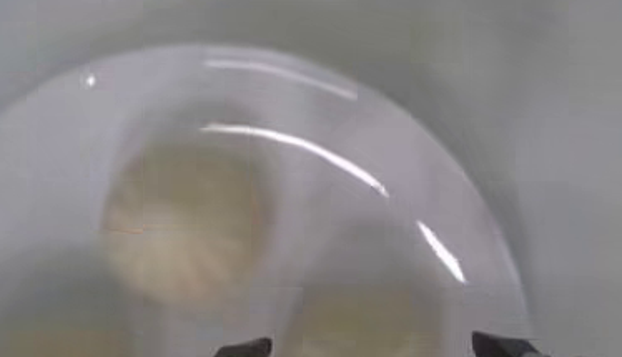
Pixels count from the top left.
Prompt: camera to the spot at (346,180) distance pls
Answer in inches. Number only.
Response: 11.6

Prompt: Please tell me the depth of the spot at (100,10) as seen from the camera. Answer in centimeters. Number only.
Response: 32.2

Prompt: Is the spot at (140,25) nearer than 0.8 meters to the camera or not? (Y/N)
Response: Y

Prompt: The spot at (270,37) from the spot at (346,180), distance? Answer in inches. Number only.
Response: 3.7

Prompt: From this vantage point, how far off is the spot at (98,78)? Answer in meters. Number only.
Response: 0.296

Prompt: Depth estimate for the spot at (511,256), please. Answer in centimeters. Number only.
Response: 28.2

